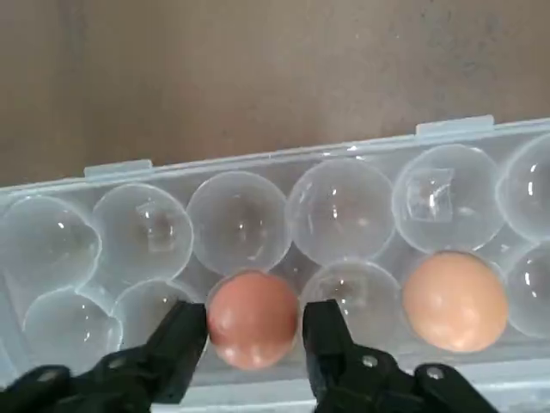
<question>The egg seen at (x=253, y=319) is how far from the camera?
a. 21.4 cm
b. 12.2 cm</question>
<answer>b</answer>
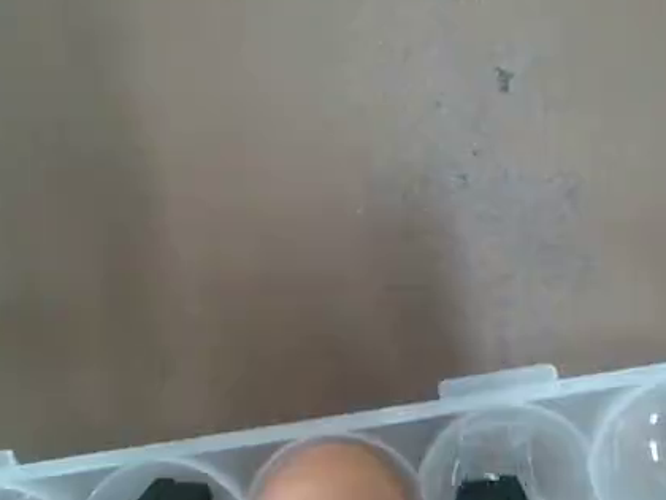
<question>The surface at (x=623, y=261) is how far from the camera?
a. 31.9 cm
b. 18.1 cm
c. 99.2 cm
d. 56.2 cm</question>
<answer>b</answer>
